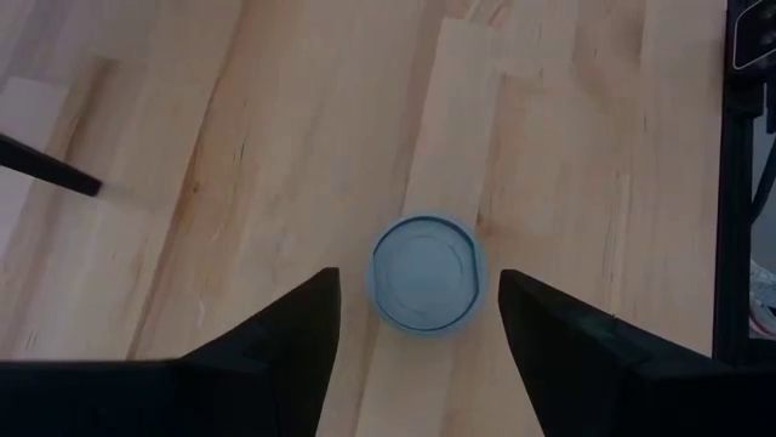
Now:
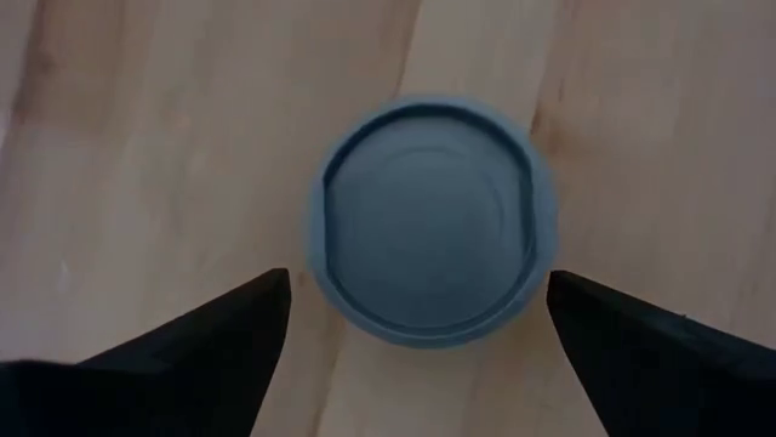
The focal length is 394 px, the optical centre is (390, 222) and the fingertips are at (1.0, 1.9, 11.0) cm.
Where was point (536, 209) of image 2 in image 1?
[477, 265]
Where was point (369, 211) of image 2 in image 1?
[394, 268]
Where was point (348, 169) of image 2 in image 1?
[384, 247]
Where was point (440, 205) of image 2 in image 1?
[430, 265]
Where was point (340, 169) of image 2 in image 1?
[379, 247]
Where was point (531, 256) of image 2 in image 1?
[477, 290]
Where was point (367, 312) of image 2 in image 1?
[394, 320]
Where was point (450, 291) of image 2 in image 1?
[436, 309]
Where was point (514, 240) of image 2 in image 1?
[469, 282]
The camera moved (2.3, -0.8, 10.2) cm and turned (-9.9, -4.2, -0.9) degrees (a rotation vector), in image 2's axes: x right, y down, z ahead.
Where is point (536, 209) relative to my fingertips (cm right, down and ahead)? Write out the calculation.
Match in image 1: (477, 265)
Lens distortion: small
With the camera's turn undone = (477, 265) rotated by (9.9, 4.2, 0.9) degrees = (507, 198)
Disparity in x = 507 - 536 = -29 px
Pixels from centre = 507 - 390 = 117 px
Depth = (focal length * move right - pixels from centre * move ahead) / disparity = (394 * 2.3 - 117 * 10.2) / (-29) = (906.2 - 1193.4) / (-29) = -287.2 / (-29) = 9.9 cm
Right of the camera = (x - centre x) * depth / focal length = (536 - 390) * 9.9 / 394 = 3.7 cm
Down from the camera = (y - centre y) * depth / focal length = (209 - 222) * 9.9 / 394 = -0.3 cm
From the fingertips = (right, down, depth) - fingertips = (3.7, -0.3, 9.9) - (1.0, 1.9, 11.0) = (2.7, -2.2, -1.1) cm
Would the fingertips close on that exact spot? no
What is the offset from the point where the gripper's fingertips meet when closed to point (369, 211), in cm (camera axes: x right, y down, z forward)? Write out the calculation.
Match in image 1: (394, 268)
Lens distortion: small
With the camera's turn undone = (394, 268) rotated by (9.9, 4.2, 0.9) degrees = (423, 200)
Disparity in x = 423 - 369 = 54 px
Pixels from centre = 423 - 390 = 33 px
Depth = (focal length * move right - pixels from centre * move ahead) / disparity = (394 * 2.3 - 33 * 10.2) / 54 = (906.2 - 336.6) / 54 = 569.6 / 54 = 10.5 cm
Right of the camera = (x - centre x) * depth / focal length = (369 - 390) * 10.5 / 394 = -0.6 cm
Down from the camera = (y - centre y) * depth / focal length = (211 - 222) * 10.5 / 394 = -0.3 cm
From the fingertips = (right, down, depth) - fingertips = (-0.6, -0.3, 10.5) - (1.0, 1.9, 11.0) = (-1.6, -2.2, -0.5) cm
Would the fingertips close on that exact spot? no
